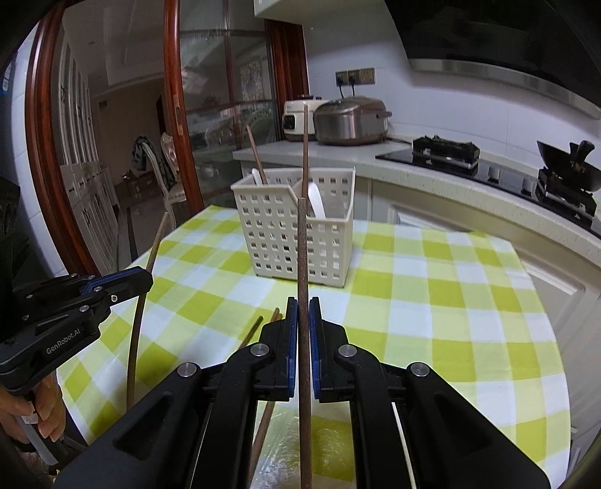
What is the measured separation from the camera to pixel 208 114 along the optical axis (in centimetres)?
104.3

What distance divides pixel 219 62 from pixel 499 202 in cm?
141.7

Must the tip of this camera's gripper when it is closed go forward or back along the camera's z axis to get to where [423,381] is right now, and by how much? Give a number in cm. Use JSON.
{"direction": "back", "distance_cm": 7.1}

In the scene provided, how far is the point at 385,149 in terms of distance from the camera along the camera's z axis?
0.766 meters

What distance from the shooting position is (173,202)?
79.45 inches

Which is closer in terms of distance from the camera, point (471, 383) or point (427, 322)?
point (471, 383)

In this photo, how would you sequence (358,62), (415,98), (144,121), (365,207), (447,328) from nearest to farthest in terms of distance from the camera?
1. (447,328)
2. (365,207)
3. (415,98)
4. (358,62)
5. (144,121)

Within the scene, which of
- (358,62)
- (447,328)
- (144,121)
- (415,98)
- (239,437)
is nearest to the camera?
(239,437)

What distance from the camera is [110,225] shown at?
6.983 feet

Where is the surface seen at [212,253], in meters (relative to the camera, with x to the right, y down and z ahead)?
(-0.176, 0.009, 0.434)

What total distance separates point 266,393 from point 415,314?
0.846 ft

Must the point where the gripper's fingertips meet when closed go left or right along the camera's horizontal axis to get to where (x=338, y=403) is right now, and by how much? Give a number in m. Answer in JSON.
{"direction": "right", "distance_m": 0.033}

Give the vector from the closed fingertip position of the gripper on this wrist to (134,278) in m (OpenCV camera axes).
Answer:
(-0.125, -0.014, 0.008)

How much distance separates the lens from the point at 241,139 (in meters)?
1.258

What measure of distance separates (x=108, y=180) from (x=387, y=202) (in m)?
4.931

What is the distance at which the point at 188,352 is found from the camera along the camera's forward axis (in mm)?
241

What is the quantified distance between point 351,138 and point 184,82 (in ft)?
2.980

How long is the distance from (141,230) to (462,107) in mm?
3373

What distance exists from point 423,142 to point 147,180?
18.685ft

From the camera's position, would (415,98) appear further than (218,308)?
Yes

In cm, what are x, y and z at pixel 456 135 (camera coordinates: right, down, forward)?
(68.7, -50.5, 77.4)

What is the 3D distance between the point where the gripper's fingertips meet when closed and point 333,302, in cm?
18.0

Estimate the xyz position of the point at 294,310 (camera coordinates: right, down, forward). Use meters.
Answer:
(-0.004, 0.030, 0.109)

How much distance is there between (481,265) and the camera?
32.2 cm

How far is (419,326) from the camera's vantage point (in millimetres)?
249

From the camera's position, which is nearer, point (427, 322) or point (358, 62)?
point (427, 322)

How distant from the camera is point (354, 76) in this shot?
3.221ft
